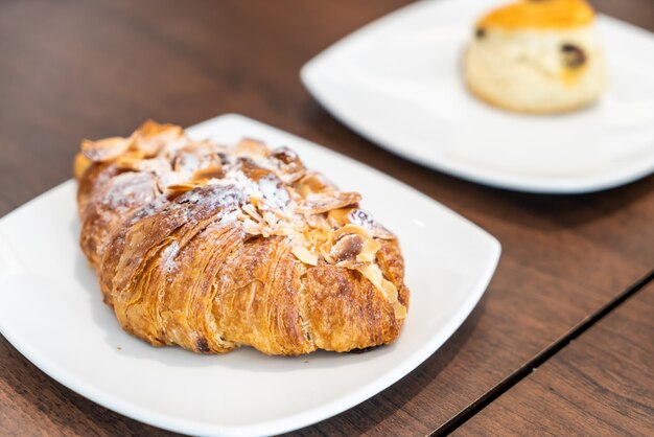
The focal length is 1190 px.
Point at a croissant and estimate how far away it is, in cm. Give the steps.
Location: (234, 247)
Endpoints: (77, 193), (406, 306)
Size in the image = sqrt((406 - 77)**2 + (306 - 193)**2) = 348 px
Real size ~ 13.3 cm
Depth = focal length * real size / size in the image = 1190 * 13.3 / 348 = 45.5 cm
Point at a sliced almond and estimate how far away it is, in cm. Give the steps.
Location: (104, 148)
Endpoints: (82, 152), (129, 145)
Size in the image = sqrt((129 - 82)**2 + (152 - 145)**2) = 48 px
Real size ~ 2.0 cm
Depth = focal length * real size / size in the image = 1190 * 2.0 / 48 = 49.6 cm
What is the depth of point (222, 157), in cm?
49.8
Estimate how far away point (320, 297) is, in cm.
44.6
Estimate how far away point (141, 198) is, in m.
0.480
